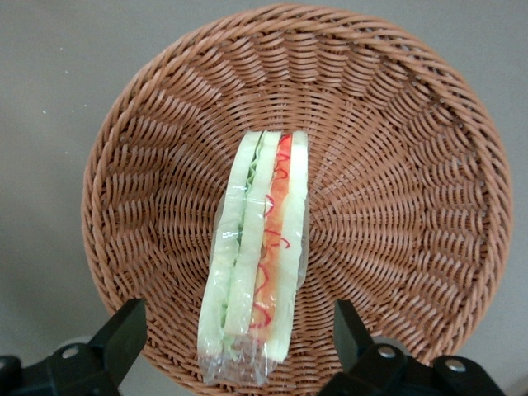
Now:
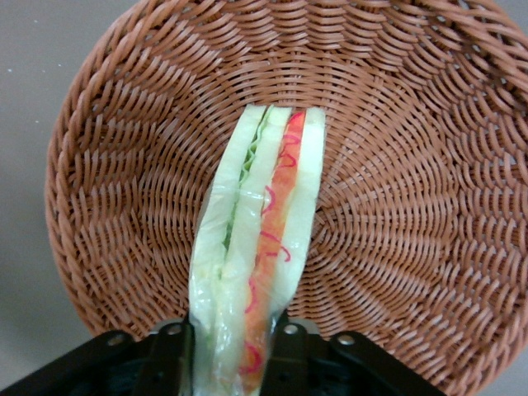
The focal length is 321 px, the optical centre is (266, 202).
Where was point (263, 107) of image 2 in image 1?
[259, 132]
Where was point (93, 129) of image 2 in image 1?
[120, 156]
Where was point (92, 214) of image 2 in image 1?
[119, 227]
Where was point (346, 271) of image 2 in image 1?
[335, 263]
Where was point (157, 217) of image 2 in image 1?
[172, 227]
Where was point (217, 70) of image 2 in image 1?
[217, 103]
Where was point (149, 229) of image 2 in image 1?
[165, 238]
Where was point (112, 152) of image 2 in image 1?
[134, 174]
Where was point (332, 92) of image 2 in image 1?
[312, 116]
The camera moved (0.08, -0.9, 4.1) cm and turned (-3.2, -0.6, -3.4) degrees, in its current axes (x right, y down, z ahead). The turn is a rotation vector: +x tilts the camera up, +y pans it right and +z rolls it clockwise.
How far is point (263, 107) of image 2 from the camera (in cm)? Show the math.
Match in image 1: (259, 132)
Lens distortion: small
Without the rotation = (259, 132) rotated by (3.2, 0.6, 3.4) degrees = (267, 113)
Parallax in y = 113 - 107 = 6 px, too small to triangulate
Depth by eye ≈ 18.2 cm
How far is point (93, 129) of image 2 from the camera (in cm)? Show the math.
Match in image 1: (120, 156)
Lens distortion: small
Without the rotation = (120, 156) rotated by (3.2, 0.6, 3.4) degrees = (126, 129)
Parallax in x = 126 - 93 = 33 px
Pixels from centre = 126 - 266 = -140 px
Depth = (focal length · move right - pixels from centre · move ahead) / parallax = (321 · 0.08 - (-140) · 4.1) / 33 = (25.68 - (-574)) / 33 = 599.68 / 33 = 18.2 cm
